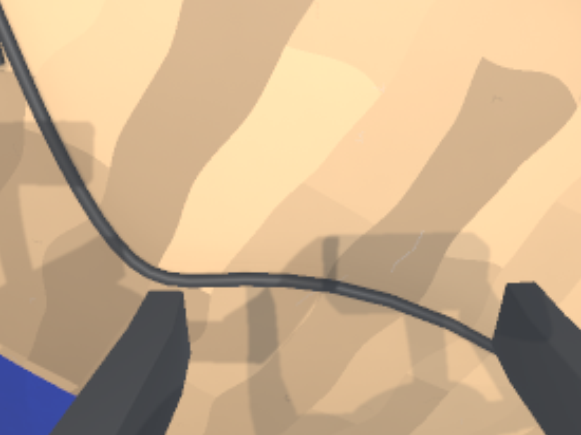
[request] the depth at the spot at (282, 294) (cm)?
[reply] 26.4 cm
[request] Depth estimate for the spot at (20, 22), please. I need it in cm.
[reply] 19.8 cm
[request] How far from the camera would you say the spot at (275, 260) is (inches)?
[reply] 10.0 in
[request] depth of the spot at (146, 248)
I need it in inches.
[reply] 9.9 in
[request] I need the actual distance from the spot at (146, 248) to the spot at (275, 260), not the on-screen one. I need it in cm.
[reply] 6.2 cm
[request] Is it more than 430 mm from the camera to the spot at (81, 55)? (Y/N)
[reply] N
